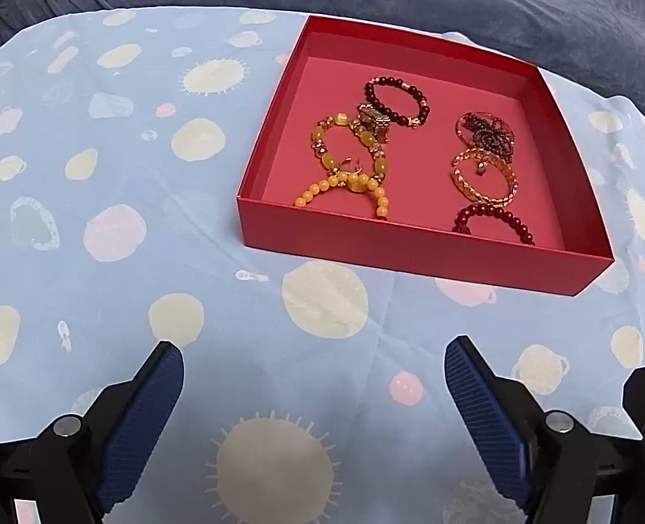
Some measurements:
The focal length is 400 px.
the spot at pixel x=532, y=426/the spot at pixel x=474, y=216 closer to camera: The spot at pixel x=532, y=426
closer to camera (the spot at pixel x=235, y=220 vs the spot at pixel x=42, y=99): The spot at pixel x=235, y=220
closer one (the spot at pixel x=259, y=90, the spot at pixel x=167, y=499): The spot at pixel x=167, y=499
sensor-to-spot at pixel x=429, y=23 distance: 0.750 metres
